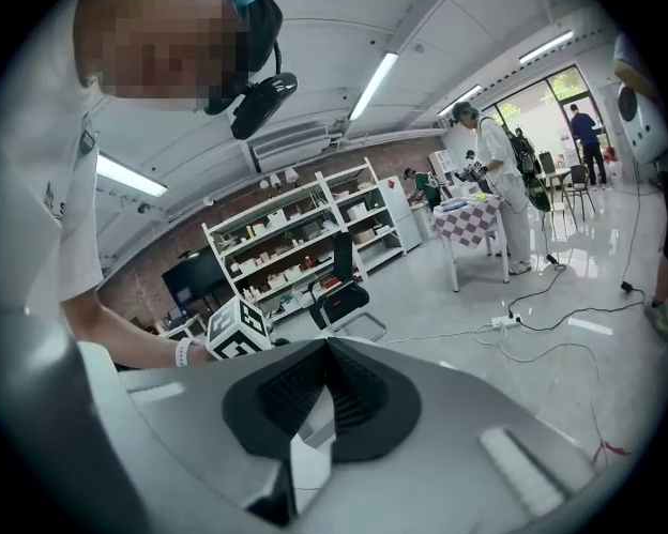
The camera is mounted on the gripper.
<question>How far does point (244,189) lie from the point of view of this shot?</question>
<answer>9.0 feet</answer>
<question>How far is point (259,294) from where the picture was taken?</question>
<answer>8.1 feet</answer>
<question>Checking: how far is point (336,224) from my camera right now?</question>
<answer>9.3 feet</answer>
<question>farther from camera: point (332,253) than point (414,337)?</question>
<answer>yes</answer>
